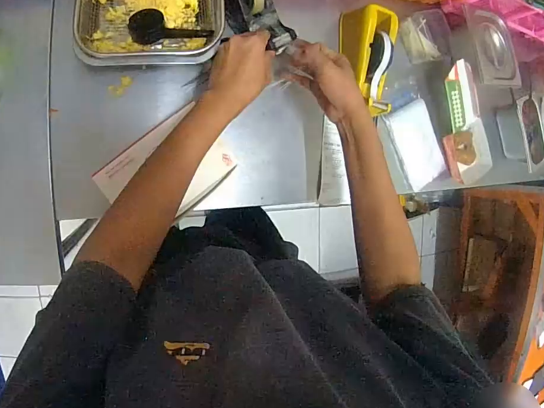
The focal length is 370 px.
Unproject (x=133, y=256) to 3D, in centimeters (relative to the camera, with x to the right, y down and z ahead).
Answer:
(-14.2, 5.6, 35.8)

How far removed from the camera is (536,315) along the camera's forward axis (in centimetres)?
96.7

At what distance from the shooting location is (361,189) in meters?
0.46

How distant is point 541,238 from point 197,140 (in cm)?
113.6

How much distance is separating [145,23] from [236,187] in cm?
28.7

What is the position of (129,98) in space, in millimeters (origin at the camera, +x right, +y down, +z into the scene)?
(-235, -177, 561)

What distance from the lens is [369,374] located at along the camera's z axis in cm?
26.1

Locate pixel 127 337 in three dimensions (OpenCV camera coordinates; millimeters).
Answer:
(-111, 108, 260)

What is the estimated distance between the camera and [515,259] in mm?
1330

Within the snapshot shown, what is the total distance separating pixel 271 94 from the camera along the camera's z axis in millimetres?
600

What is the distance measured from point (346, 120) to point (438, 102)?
0.33 metres

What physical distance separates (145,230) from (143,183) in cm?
5.1

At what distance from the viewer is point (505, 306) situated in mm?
1426

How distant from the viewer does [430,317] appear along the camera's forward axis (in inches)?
14.15

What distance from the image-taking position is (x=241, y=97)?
436 mm

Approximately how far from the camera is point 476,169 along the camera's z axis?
0.72 meters
